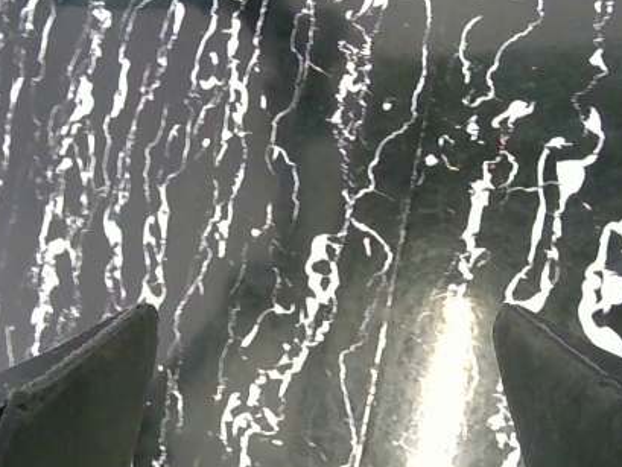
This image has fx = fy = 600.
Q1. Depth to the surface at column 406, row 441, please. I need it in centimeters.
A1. Around 33.5 centimeters.

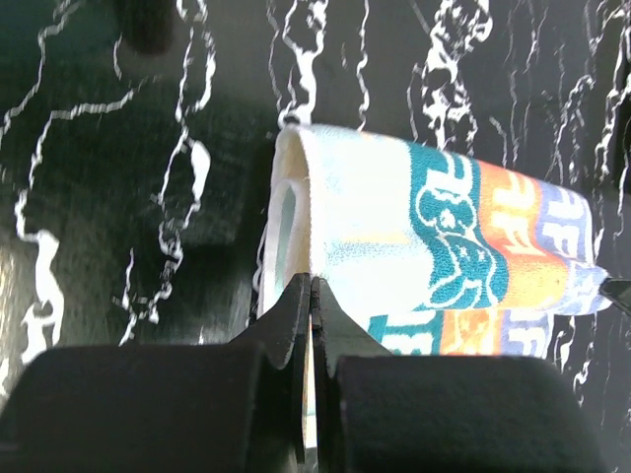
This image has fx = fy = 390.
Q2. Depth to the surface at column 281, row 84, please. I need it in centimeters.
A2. Around 19.7 centimeters.

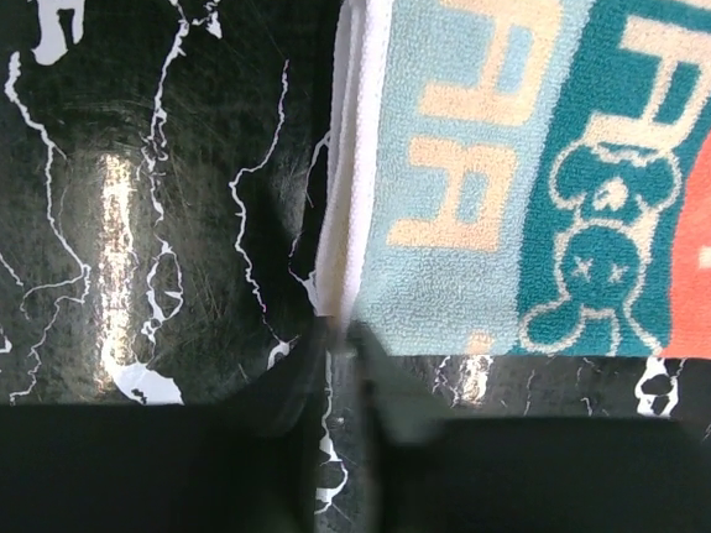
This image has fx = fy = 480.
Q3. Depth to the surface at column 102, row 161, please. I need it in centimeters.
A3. Around 14.4 centimeters.

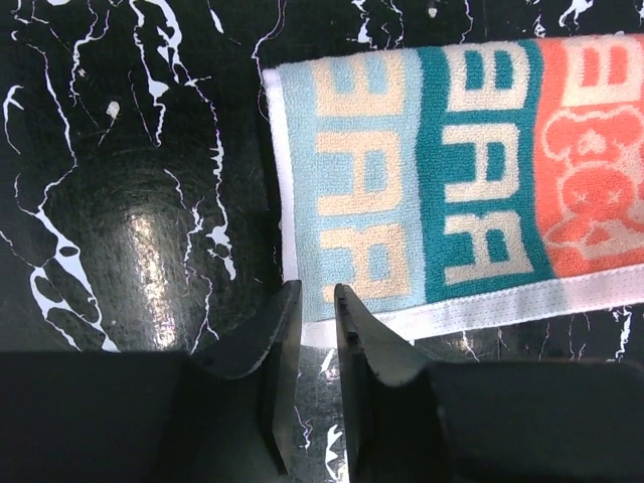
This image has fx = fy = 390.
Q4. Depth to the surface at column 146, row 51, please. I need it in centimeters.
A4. Around 16.8 centimeters.

